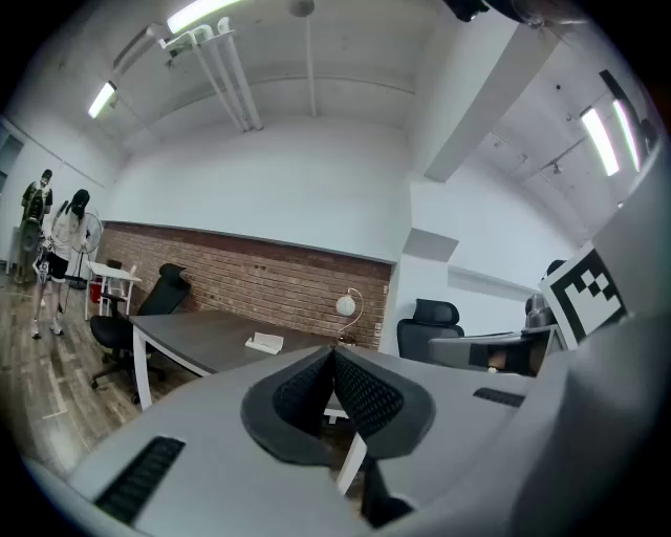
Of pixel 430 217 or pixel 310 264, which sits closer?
pixel 430 217

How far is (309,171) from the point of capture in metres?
1.298

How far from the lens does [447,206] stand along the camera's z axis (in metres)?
1.025

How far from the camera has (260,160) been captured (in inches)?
52.35

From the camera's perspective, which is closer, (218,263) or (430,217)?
(430,217)

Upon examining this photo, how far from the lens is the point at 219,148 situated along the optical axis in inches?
54.58

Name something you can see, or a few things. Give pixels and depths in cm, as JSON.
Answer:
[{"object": "case", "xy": [263, 342], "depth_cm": 76.2}]

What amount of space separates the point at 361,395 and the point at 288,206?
136.6cm

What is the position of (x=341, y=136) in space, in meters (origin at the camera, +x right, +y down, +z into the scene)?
(0.094, -1.402, 1.378)

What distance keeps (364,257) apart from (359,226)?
0.253 meters

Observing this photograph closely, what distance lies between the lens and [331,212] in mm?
1230

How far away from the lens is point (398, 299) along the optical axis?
106.5cm

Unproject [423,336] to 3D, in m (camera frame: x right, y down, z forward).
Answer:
(0.576, 0.421, 0.886)

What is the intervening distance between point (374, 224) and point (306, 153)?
38.74 inches

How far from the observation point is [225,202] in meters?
1.258

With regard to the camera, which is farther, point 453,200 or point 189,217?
point 189,217

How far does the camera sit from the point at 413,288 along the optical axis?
107.3 centimetres

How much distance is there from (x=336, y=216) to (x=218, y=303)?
1291mm
